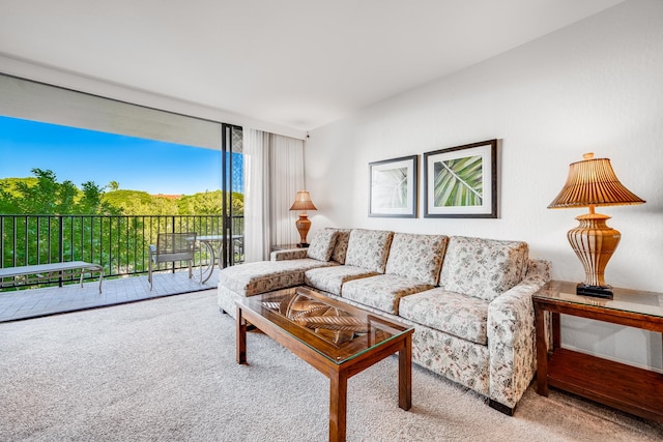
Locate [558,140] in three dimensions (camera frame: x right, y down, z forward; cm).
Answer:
(175, -62, 212)

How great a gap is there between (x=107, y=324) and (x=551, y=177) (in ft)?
13.5

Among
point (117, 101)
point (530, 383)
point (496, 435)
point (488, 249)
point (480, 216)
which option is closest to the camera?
point (496, 435)

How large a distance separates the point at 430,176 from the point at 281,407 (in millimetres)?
2449

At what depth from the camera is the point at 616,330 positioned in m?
1.86

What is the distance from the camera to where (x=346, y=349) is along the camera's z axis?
1.31 metres

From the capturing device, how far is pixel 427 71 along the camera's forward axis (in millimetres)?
2742

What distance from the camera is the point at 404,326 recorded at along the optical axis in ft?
5.15

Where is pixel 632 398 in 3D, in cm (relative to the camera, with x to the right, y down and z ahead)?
(154, 91, 141)

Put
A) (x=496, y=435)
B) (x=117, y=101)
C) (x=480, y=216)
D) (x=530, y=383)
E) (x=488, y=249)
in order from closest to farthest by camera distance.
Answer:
1. (x=496, y=435)
2. (x=530, y=383)
3. (x=488, y=249)
4. (x=480, y=216)
5. (x=117, y=101)

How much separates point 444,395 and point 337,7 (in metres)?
2.60

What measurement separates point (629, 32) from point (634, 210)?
118 cm

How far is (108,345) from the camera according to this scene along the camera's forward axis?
222 centimetres

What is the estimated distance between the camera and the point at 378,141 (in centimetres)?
351

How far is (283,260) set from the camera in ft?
11.3

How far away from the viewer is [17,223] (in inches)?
144

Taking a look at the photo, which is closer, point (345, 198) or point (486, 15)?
point (486, 15)

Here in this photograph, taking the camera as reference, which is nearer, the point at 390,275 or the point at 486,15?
the point at 486,15

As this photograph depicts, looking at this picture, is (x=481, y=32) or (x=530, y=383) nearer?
(x=530, y=383)

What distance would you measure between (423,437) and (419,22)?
8.56 feet

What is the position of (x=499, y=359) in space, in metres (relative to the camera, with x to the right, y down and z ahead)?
(0.90, 0.74, 1.47)

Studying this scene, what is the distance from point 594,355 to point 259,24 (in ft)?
11.2

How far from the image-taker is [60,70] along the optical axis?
278 centimetres
